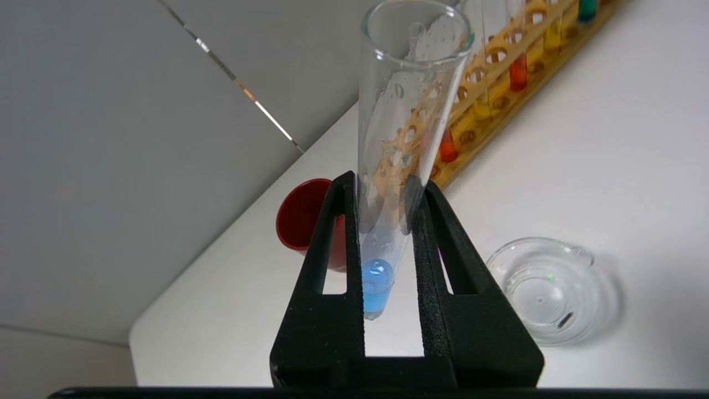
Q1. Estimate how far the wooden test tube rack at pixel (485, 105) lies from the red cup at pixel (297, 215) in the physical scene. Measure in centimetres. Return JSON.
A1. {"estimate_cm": 24.4}

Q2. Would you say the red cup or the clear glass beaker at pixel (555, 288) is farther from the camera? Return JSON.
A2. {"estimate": "red cup"}

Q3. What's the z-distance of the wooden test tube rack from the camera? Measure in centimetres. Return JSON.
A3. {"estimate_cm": 39.8}

